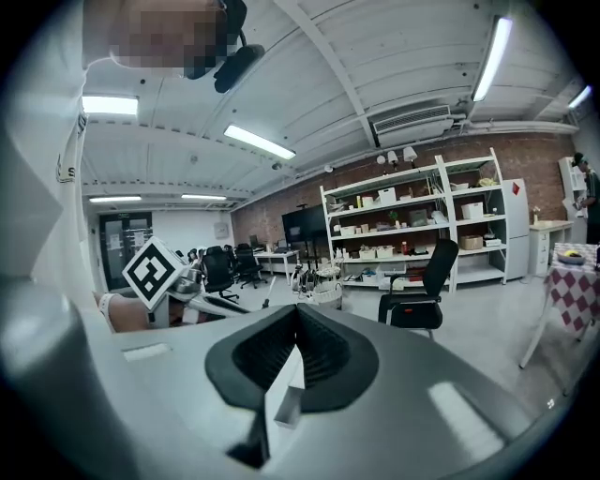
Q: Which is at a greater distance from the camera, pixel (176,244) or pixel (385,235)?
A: Pixel (176,244).
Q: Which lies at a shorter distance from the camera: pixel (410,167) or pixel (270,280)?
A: Pixel (410,167).
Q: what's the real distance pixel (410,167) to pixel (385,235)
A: 1.4 metres.
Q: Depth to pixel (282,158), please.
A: 3.0 metres.
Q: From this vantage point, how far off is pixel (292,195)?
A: 3.8 metres.
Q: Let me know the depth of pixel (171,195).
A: 3.3 metres.
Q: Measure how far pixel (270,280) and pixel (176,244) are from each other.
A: 3.6 metres.
